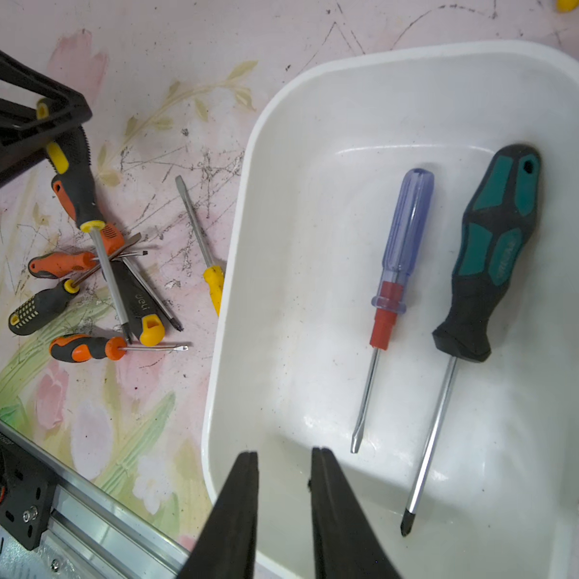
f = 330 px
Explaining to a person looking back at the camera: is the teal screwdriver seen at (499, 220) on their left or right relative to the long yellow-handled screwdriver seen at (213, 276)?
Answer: left
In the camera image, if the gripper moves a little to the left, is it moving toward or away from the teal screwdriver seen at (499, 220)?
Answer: away from
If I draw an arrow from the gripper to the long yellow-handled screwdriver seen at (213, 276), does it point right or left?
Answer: left
